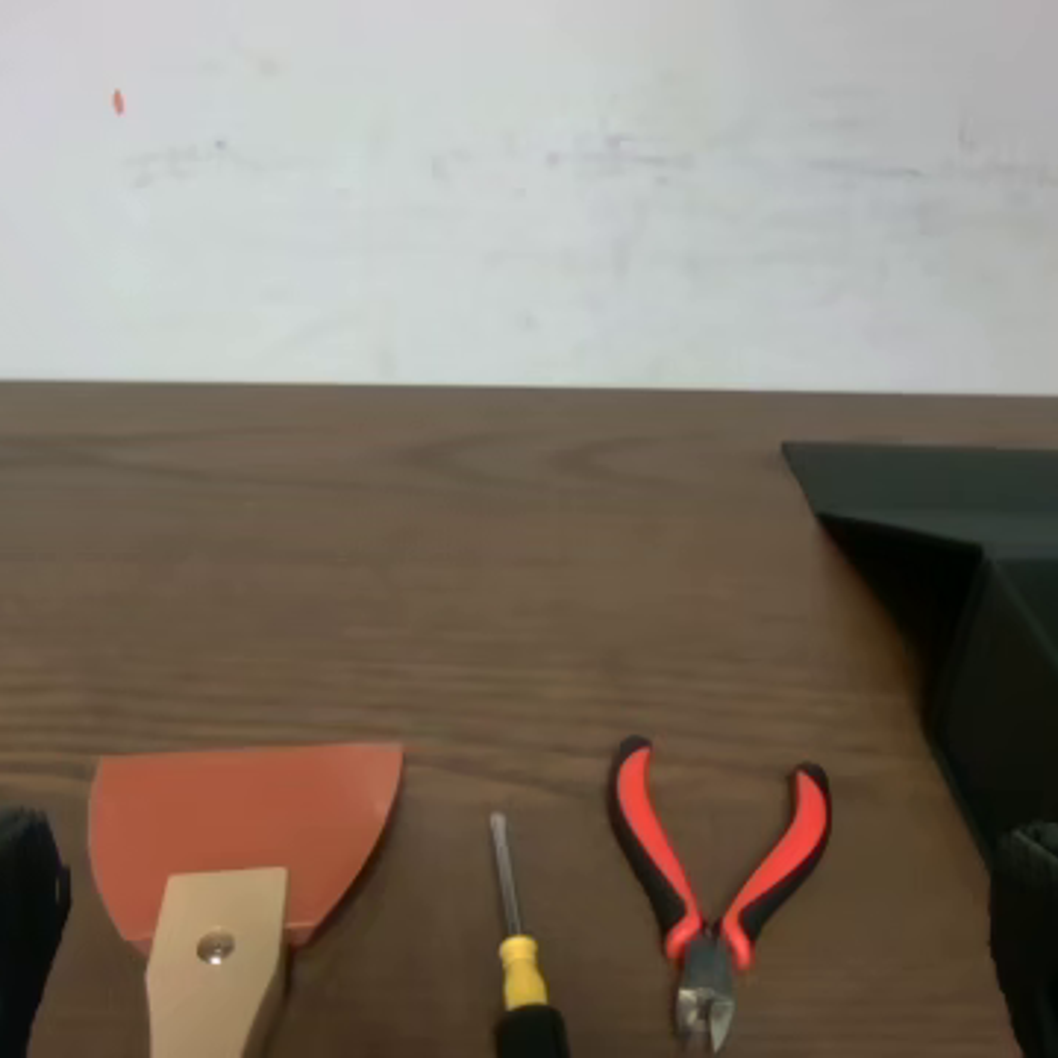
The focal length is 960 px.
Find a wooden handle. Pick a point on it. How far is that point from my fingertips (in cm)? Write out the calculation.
Where the fingertips would meet: pixel (525, 869), depth: about 9.5 cm
Wooden handle: pixel (216, 956), depth: about 25.5 cm
Forward = object depth - fingertip depth = 25.5 - 9.5 = 16.0 cm
Right of the fingertips: about -8.5 cm
Down from the fingertips: about 8.1 cm
Straight-line distance = sqrt(forward^2 + right^2 + down^2) = sqrt(16.0^2 + (-8.5)^2 + 8.1^2) = 19.8 cm
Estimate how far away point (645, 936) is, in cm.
27.9
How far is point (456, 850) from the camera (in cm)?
30.5
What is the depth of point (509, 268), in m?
0.63
